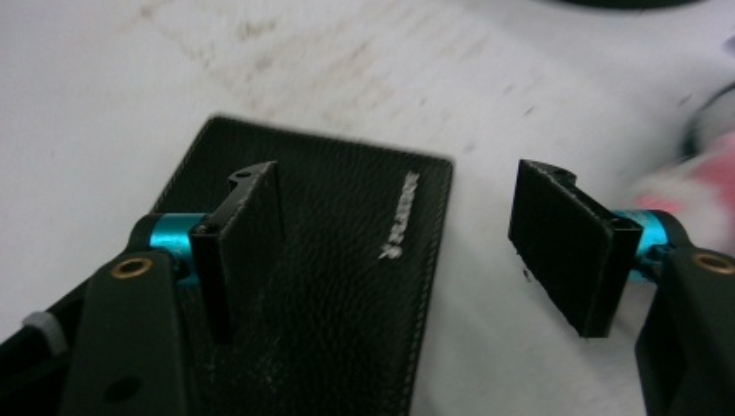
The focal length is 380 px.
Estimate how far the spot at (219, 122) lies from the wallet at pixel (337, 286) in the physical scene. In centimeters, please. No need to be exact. I get 10 cm.
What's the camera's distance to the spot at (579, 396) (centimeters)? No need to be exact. 10 cm, roughly.
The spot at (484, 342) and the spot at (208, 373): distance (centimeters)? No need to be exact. My estimate is 8 cm.
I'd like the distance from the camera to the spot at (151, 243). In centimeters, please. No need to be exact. 8 cm from the camera.
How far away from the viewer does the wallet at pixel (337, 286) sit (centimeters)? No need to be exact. 12 cm or so.
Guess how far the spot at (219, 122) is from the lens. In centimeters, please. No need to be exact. Its depth is about 17 cm.
